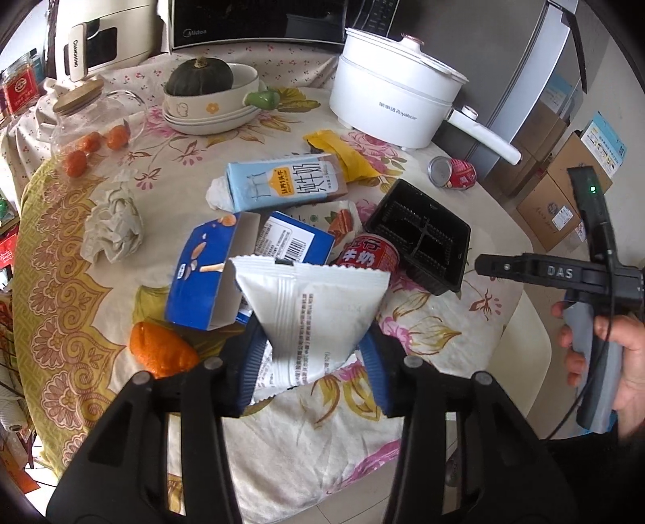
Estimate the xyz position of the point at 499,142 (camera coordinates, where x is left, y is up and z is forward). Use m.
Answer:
(-0.387, 0.229, 0.362)

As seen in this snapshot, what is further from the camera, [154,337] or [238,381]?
[154,337]

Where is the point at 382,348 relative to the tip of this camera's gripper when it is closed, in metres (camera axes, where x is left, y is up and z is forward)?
(-0.027, -0.002, -0.043)

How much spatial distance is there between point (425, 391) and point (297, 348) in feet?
0.207

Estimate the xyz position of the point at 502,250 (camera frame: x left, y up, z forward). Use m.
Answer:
(-0.302, 0.005, 0.309)

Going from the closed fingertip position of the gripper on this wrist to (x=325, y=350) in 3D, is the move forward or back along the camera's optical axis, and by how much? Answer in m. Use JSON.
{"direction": "back", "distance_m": 0.021}

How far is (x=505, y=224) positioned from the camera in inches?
13.92

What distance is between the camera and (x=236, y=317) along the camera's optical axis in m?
0.175

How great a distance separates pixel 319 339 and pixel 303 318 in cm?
1.4

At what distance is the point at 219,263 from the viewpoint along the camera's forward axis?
162 mm

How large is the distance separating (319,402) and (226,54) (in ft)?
1.784

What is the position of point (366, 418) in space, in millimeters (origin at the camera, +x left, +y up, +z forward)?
(-45, -134, 166)

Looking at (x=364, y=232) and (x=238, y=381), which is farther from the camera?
(x=364, y=232)

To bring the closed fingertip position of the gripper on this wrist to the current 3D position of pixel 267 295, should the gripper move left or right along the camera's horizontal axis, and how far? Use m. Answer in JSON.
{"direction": "left", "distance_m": 0.018}

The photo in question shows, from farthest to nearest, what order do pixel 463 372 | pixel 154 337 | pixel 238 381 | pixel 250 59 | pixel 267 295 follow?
1. pixel 250 59
2. pixel 463 372
3. pixel 154 337
4. pixel 267 295
5. pixel 238 381

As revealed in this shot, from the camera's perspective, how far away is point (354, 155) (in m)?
0.311

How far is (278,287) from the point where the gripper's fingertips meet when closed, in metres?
0.039

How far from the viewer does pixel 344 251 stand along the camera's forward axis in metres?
0.206

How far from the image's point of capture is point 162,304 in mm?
184

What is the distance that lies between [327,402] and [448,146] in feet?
2.148

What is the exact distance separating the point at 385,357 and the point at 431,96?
0.385 m

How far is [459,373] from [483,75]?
617 millimetres

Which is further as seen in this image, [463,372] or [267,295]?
[463,372]

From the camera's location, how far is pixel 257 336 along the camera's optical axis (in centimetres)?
9.8

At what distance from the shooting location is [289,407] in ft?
0.533

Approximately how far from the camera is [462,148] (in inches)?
20.09

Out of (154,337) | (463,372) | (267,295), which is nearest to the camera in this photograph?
(267,295)
